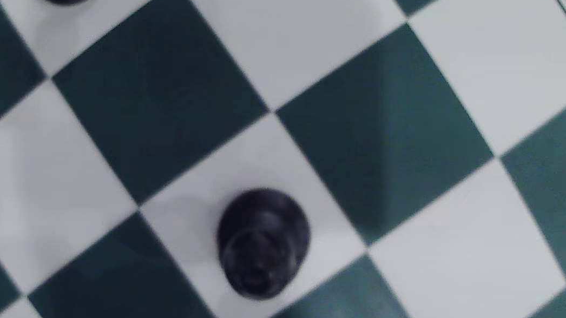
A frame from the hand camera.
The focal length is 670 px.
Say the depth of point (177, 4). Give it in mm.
149
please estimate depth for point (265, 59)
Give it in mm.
150
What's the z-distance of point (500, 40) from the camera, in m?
0.150
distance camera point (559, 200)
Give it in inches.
6.0
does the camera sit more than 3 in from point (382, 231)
yes
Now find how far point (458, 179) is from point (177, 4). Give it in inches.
3.0
